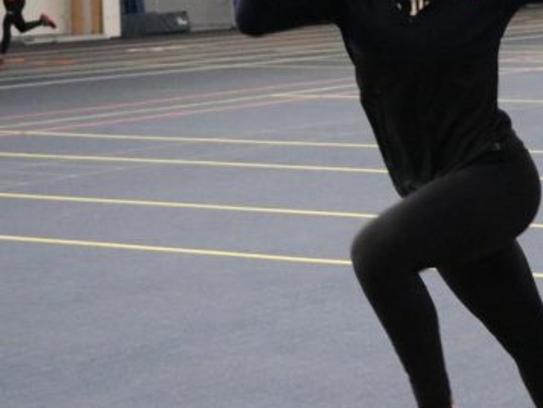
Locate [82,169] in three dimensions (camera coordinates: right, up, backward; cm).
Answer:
(-136, 25, -1215)

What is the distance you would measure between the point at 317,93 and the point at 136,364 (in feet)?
38.0

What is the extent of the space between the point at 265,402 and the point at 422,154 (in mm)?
1915

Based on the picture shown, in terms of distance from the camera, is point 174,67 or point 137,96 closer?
point 137,96

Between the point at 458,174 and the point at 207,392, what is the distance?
224cm

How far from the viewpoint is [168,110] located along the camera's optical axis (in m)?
16.6

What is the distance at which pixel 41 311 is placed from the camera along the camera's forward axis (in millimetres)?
7363

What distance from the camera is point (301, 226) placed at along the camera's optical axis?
9.36 metres

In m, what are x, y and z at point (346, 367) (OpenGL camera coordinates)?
(0.28, -0.61, -6.15)

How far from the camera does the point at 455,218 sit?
3797mm

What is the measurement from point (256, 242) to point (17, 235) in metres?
1.43

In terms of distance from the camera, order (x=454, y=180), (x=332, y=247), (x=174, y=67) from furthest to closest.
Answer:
(x=174, y=67) > (x=332, y=247) > (x=454, y=180)

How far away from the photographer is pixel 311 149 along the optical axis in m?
12.8

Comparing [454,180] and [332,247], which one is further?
[332,247]

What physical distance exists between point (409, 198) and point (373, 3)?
48 centimetres

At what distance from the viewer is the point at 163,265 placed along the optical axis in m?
8.37

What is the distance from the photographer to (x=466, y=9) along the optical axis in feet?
12.9

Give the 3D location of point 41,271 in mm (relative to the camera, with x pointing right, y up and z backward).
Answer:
(-1130, -333, -8316)

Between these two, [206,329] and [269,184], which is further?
[269,184]

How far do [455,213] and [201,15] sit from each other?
95.0 feet

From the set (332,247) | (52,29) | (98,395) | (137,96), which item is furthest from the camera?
(52,29)

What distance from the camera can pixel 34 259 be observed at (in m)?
8.64

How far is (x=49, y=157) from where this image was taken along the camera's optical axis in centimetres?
1294
